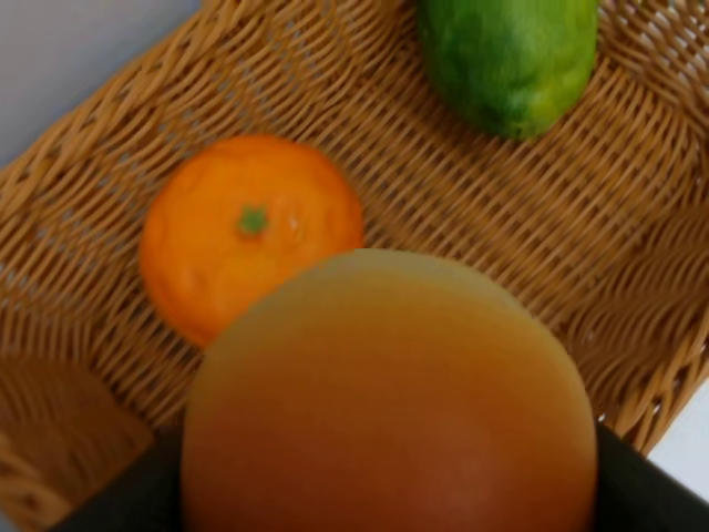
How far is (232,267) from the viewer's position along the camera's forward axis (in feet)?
0.744

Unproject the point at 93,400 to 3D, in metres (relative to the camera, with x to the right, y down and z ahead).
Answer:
(-0.095, 0.051, 0.252)

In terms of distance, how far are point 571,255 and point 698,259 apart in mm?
50

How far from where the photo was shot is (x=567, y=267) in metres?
0.269

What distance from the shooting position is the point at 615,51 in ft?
0.919

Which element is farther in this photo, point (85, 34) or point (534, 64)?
point (85, 34)

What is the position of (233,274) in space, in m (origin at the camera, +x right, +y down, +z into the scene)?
(-0.040, 0.003, 0.227)

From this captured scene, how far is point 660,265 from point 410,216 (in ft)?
0.310

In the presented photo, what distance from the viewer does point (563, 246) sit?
0.270 m

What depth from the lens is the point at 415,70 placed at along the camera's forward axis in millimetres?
287

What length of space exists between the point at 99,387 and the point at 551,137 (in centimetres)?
20.6

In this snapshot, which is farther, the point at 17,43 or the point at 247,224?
the point at 17,43

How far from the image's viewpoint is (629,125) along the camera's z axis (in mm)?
281

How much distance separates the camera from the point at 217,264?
0.227 meters

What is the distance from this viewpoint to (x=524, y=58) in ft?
0.712

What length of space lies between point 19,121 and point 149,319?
0.099 m
